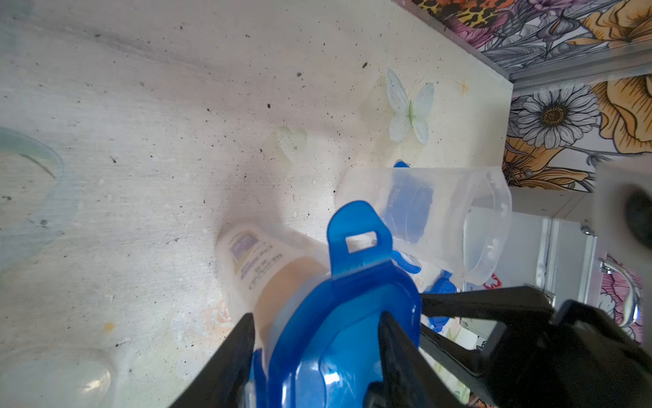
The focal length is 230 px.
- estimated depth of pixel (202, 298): 19.7 cm.
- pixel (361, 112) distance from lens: 27.0 cm.
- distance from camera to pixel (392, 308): 9.9 cm.
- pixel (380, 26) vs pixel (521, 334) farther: Pixel (380, 26).
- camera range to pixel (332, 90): 24.6 cm.
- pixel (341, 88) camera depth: 25.2 cm.
